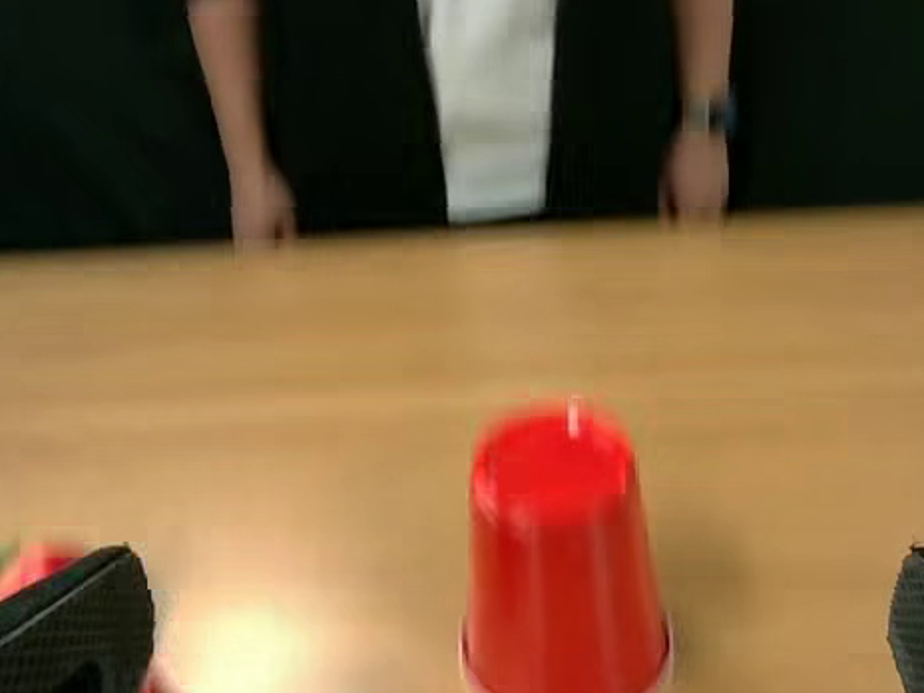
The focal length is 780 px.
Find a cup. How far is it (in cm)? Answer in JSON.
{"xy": [566, 636], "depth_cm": 29.8}
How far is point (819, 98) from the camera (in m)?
0.87
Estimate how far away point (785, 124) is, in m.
0.88
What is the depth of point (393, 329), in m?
0.58
